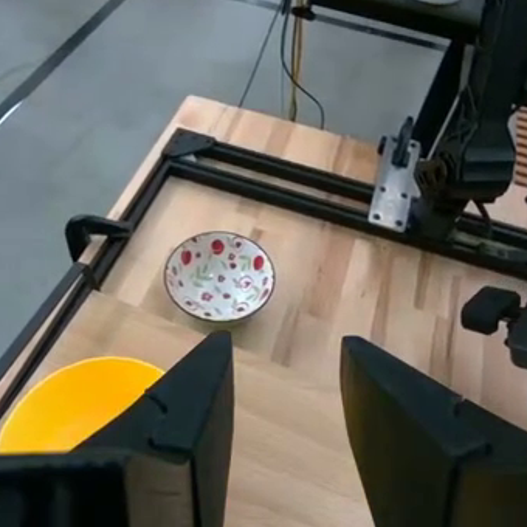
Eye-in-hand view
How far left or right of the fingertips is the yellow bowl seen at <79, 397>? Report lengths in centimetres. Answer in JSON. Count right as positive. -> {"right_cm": -12.6}
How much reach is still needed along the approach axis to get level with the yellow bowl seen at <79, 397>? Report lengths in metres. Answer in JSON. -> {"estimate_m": 0.196}
